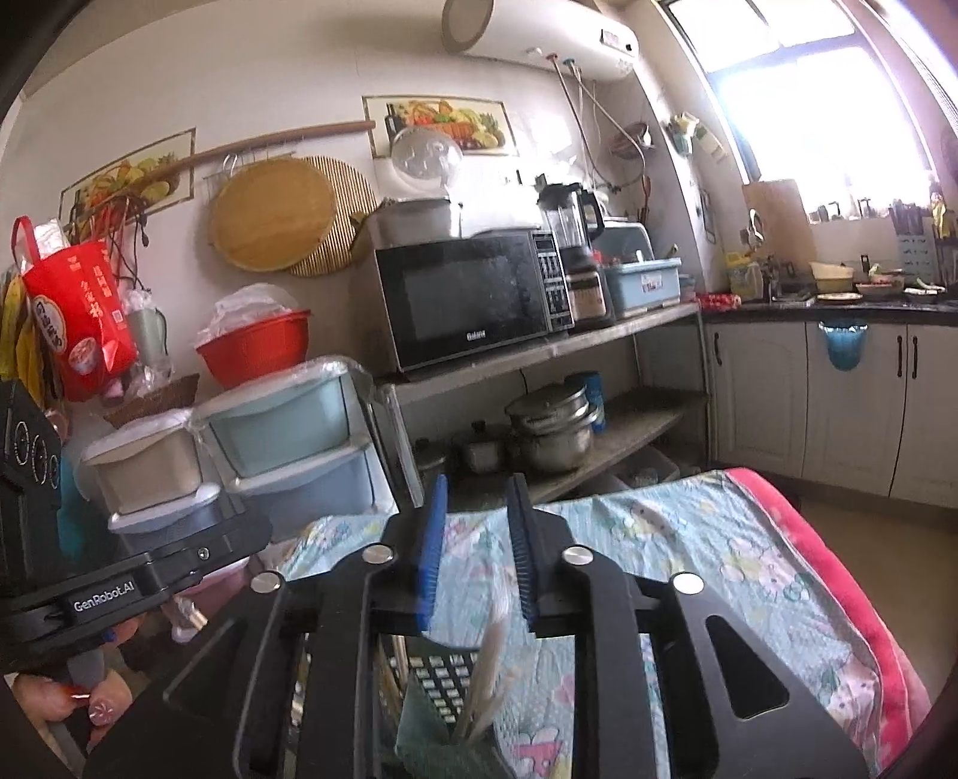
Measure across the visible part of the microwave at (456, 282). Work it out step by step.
Real size ≈ 25.8 cm
Endpoints: (451, 239), (467, 355)
Apparent size = √((467 - 451)² + (355 - 239)²) = 117 px
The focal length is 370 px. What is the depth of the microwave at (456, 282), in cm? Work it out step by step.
Distance = focal length × real size / apparent size = 370 × 25.8 / 117 = 81.6 cm
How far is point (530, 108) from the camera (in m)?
1.232
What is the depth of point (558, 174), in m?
1.312
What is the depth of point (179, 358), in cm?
78.1
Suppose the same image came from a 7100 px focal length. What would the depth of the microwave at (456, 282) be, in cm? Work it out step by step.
Distance = focal length × real size / apparent size = 7100 × 25.8 / 117 = 1565.6 cm
